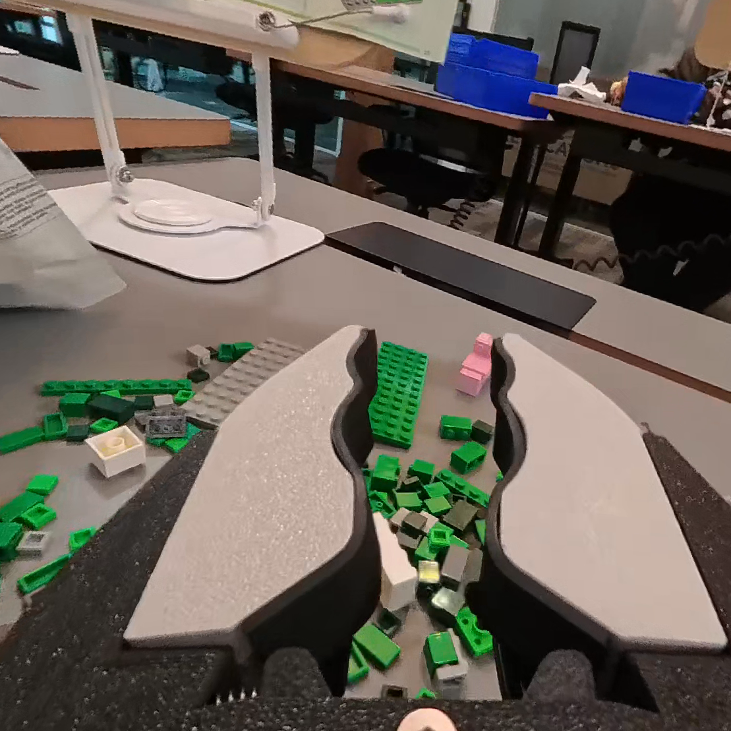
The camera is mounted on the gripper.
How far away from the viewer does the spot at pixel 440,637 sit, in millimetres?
The camera is separated from the spot at pixel 440,637 by 170 millimetres.
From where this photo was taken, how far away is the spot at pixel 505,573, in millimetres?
The z-distance from the camera to the spot at pixel 505,573 is 67 millimetres.
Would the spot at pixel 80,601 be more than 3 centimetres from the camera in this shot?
Yes.
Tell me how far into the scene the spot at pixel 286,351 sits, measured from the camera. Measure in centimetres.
In camera coordinates, the spot at pixel 286,351 has a depth of 31.6 centimetres.
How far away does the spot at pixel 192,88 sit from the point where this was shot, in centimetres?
In this image, the depth of the spot at pixel 192,88 is roughly 350.7 centimetres.
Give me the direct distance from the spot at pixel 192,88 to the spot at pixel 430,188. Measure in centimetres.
In the real scene, the spot at pixel 192,88 and the spot at pixel 430,188 are separated by 209.2 centimetres, point to point.
